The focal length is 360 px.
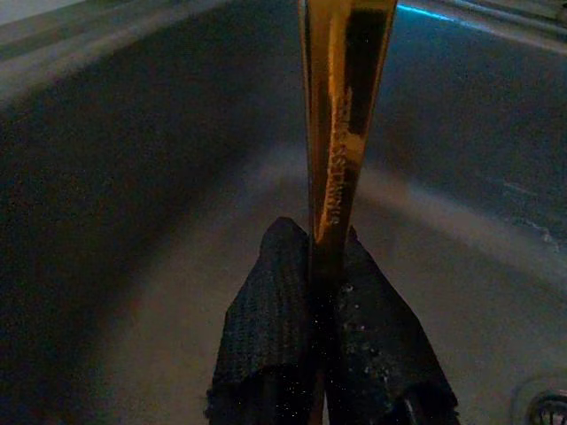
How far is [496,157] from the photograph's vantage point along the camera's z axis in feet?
0.947

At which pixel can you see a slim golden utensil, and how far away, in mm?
(341, 134), 58 mm

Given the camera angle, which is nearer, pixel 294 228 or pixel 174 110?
pixel 294 228

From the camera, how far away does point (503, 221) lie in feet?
1.040

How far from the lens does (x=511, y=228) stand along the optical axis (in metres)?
0.316

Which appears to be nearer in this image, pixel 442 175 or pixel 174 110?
pixel 174 110

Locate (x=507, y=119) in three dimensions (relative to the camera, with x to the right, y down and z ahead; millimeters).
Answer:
(170, -70, 267)

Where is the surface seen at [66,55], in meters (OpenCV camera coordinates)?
(-0.093, -0.067, 0.153)

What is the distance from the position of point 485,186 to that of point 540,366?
0.145 metres

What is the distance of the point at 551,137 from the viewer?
26.2cm

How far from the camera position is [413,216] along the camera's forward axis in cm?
33.2

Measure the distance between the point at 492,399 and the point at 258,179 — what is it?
0.246 m

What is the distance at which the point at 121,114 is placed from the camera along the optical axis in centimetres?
18.2

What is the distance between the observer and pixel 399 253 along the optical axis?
31.7 cm

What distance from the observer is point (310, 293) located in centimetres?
7.3

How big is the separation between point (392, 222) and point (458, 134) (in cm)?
9.4

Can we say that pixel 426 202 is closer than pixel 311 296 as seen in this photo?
No

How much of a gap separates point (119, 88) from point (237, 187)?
14.4cm
